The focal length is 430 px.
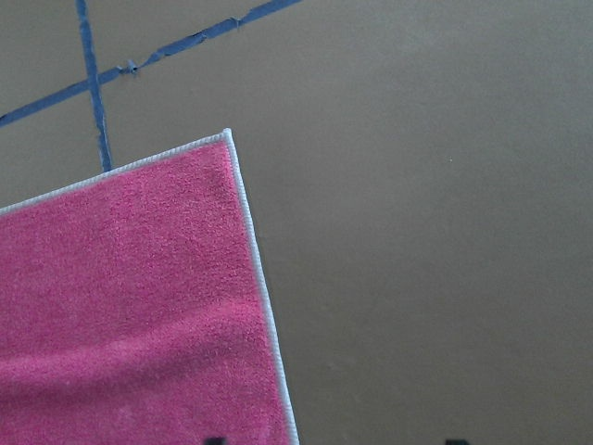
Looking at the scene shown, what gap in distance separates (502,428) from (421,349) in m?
0.06

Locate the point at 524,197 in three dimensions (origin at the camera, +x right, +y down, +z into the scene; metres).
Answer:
(0.135, -0.014, 0.254)

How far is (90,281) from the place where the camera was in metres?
0.31

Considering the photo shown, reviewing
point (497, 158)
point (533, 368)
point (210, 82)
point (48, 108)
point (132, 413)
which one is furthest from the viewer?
point (48, 108)

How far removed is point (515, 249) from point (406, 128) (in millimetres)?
100

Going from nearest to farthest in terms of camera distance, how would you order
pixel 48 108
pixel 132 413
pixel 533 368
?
1. pixel 533 368
2. pixel 132 413
3. pixel 48 108

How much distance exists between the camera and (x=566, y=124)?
0.838ft

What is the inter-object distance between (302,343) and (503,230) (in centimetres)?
14.0

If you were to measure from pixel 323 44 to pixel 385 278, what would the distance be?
0.17 m

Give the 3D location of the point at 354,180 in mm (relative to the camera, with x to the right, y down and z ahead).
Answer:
(37, -27, 281)

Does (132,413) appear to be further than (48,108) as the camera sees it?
No

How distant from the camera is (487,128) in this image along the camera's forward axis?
0.27m

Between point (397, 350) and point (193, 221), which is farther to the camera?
point (193, 221)

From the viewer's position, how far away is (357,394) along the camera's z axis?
0.26 metres

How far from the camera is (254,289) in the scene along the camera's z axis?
11.06 inches

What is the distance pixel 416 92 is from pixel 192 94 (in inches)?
6.43

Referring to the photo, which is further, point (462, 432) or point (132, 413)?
point (132, 413)

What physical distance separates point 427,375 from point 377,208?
10.4cm

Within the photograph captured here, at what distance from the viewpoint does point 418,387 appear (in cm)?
24.9

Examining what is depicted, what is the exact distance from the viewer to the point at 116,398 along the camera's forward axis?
0.29 meters

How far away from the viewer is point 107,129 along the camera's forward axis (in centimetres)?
33.7

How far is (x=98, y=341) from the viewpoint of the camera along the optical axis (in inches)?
11.90

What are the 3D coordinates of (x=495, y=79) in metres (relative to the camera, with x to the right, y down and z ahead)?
(0.125, -0.090, 0.271)
